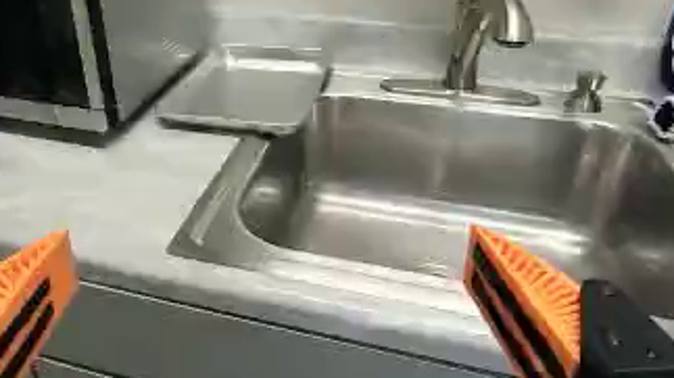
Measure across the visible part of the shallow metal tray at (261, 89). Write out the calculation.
True size ≈ 23.3 cm
Opposite edges: (179, 84), (317, 93)
Apparent size = √((317 - 179)² + (93 - 84)²) = 138 px
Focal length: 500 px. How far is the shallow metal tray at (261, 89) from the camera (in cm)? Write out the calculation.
Depth = focal length · true size / apparent size = 500 · 23.3 / 138 = 84.4 cm
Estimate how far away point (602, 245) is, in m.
0.764
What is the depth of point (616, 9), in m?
0.823
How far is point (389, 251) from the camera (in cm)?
81.6
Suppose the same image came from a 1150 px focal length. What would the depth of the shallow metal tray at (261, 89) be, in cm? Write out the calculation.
Depth = focal length · true size / apparent size = 1150 · 23.3 / 138 = 194.2 cm
